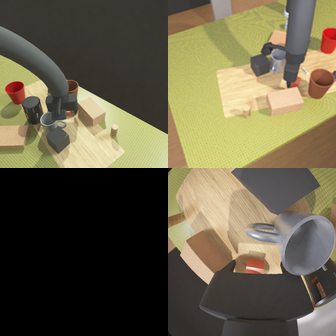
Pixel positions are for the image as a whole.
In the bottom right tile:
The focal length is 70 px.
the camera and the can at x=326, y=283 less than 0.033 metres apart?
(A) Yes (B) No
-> B
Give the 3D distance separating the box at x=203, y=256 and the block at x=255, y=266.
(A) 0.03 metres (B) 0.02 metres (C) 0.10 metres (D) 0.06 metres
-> C
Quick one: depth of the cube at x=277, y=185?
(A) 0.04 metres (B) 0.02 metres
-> A
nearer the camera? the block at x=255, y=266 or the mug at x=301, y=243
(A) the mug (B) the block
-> A
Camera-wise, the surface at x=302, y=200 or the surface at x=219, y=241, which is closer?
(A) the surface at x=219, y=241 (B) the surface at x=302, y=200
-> B
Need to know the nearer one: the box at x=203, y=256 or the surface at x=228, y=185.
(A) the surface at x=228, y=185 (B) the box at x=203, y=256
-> A
